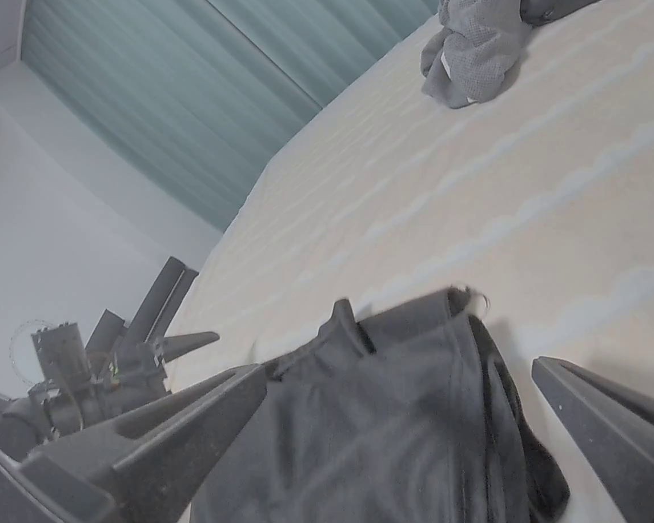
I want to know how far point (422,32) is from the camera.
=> About 73.9 centimetres
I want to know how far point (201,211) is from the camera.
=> About 258.0 centimetres
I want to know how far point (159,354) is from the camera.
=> About 30.6 centimetres
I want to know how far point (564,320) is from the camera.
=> About 10.8 centimetres
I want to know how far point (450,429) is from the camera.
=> About 12.0 centimetres
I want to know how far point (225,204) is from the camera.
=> About 243.6 centimetres
